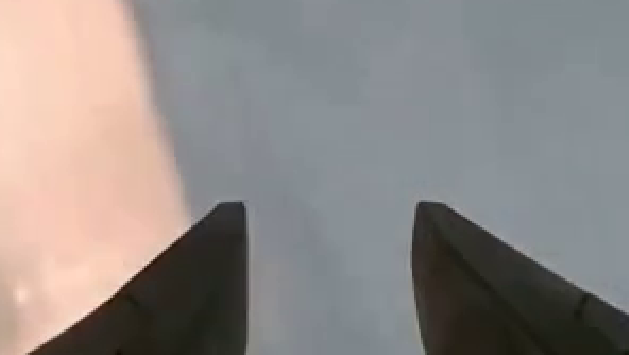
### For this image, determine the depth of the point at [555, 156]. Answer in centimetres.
Roughly 25.6 centimetres.

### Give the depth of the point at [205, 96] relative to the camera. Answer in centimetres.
Roughly 26.5 centimetres.

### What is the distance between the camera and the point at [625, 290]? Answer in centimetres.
Roughly 26.1 centimetres.

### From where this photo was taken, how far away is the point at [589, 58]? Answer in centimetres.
Roughly 25.0 centimetres.

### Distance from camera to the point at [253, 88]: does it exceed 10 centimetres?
Yes.

